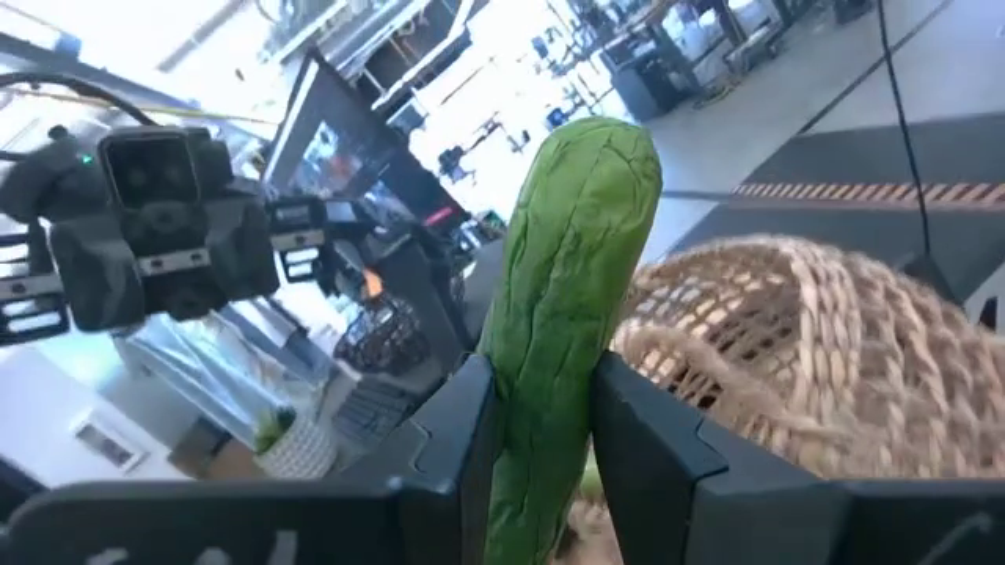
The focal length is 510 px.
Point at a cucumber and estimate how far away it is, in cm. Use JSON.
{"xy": [581, 222], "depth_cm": 9.6}
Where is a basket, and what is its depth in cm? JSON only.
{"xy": [856, 391], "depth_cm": 26.5}
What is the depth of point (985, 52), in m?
2.154
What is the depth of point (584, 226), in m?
0.096
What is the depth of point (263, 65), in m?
4.036
